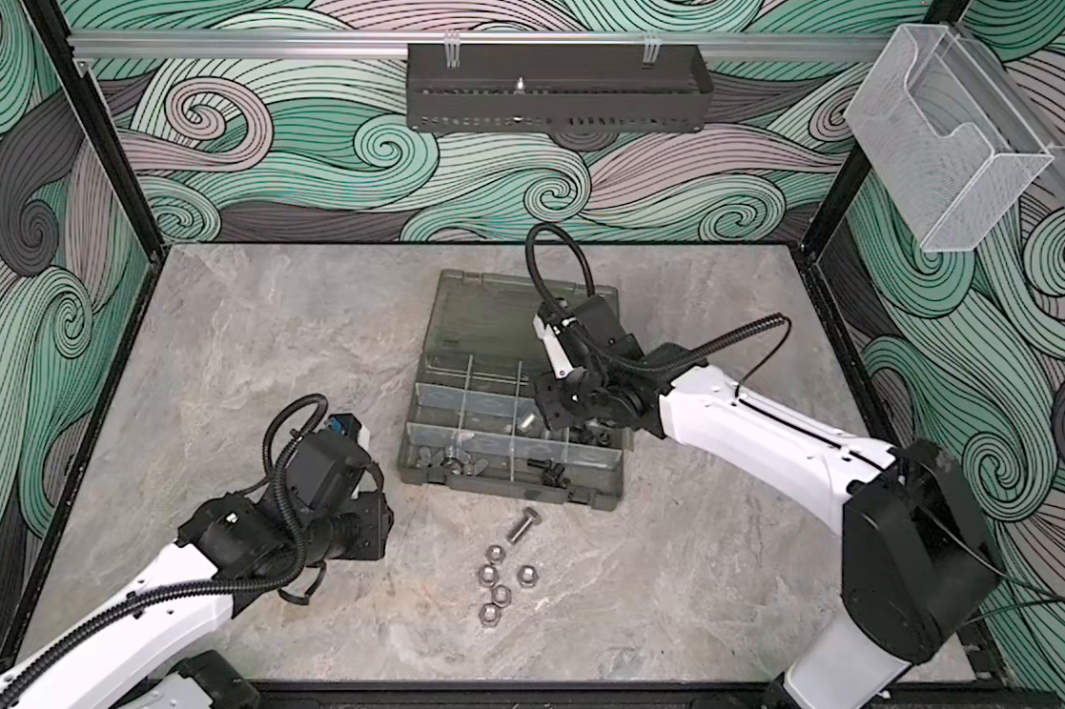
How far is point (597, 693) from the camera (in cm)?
78.6
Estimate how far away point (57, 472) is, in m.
0.981
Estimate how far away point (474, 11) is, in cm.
95.7
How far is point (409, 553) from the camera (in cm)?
88.7
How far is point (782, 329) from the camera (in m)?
0.535
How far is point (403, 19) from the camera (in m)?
0.967
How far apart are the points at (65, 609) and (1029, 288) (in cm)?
121.8
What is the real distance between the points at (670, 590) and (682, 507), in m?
0.113
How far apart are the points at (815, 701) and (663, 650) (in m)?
0.211
